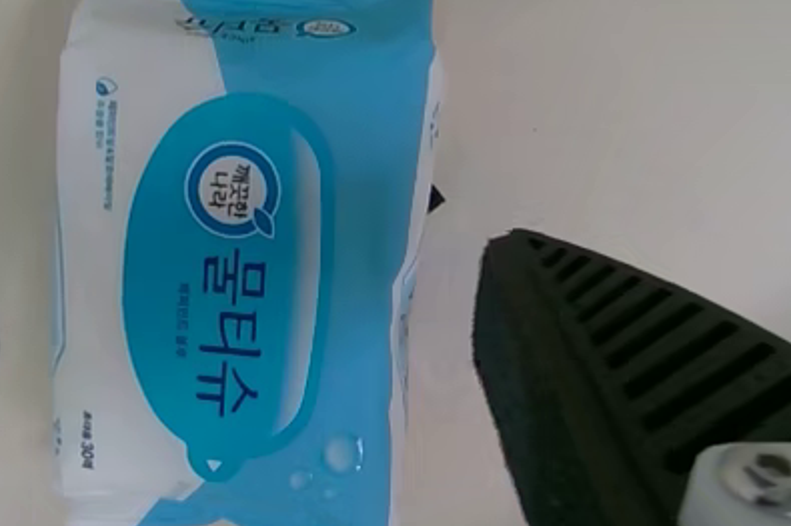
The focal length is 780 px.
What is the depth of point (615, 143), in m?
0.195
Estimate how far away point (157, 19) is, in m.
0.172
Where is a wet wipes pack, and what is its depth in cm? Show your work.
Position in the image: (251, 109)
Edges: (56, 248), (414, 265)
Span in the image = √((414 − 56)² + (265 − 248)²) = 358 px
Actual span ≈ 7.8 cm
Depth = focal length × actual span ÷ span in the image = 780 × 7.8 ÷ 358 = 17.0 cm
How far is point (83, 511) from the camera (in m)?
0.187
